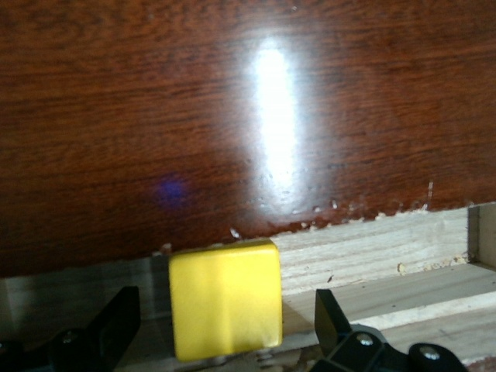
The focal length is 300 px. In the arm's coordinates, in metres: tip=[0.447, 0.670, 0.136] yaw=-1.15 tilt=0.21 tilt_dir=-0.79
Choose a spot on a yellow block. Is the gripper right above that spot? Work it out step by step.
Yellow block: at (225, 298)
Going straight down, the gripper lands at: (230, 296)
Error right in the image ≈ -0.006 m
Error up in the image ≈ 0.011 m
Image right, in the arm's axes = (cos(yaw), sin(yaw)) = (cos(-1.15), sin(-1.15)) = (0.408, -0.913)
Image up, in the arm's axes = (-sin(yaw), cos(yaw)) = (0.913, 0.408)
Move = error right × image right + error up × image up = -0.006 × (0.408, -0.913) + 0.011 × (0.913, 0.408) = (0.008, 0.010) m
Target = tip + move = (0.447, 0.670) + (0.008, 0.010) = (0.455, 0.680) m
Distance to move = √(0.008² + 0.010²) = 0.013 m
Lined up (within 0.02 m)? 0.013 < 0.02, so yes
